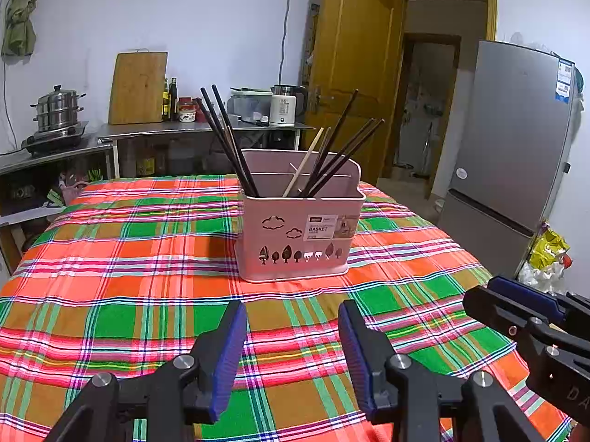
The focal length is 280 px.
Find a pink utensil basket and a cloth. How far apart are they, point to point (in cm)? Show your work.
Pink utensil basket: at (288, 237), depth ≈ 33.1 cm
Cloth: at (129, 274), depth ≈ 30.7 cm
Gap in the image plane ≈ 20.2 cm
Depth gap = 33.1 - 30.7 = 2.4 cm
Straight-line distance = √(gap in the image plane² + depth gap²) = √(20.2² + 2.4²) = 20.3 cm
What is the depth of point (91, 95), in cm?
118.2
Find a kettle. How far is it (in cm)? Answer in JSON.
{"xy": [283, 106], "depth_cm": 145.4}
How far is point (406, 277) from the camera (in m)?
0.38
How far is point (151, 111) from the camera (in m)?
1.39
